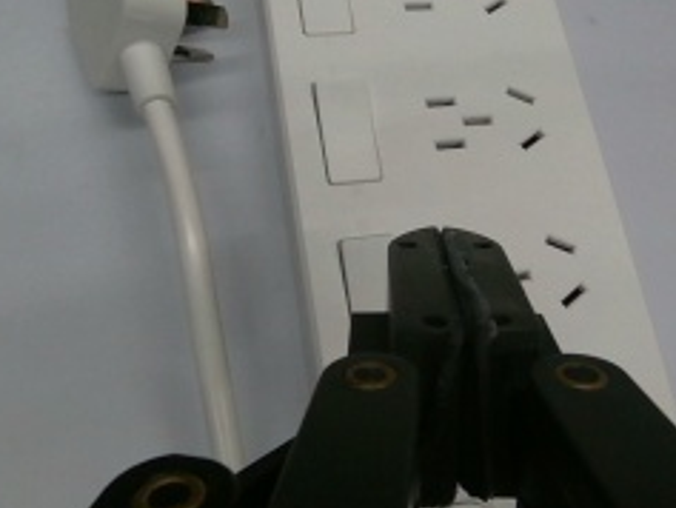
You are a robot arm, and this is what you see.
1. If the frame were rotated by two half-turns, where would the white plug sit relative to the white rocker switch, right or left?
left
2. To tow the white plug over to the white rocker switch, which way should the robot drag it, right or left?
right
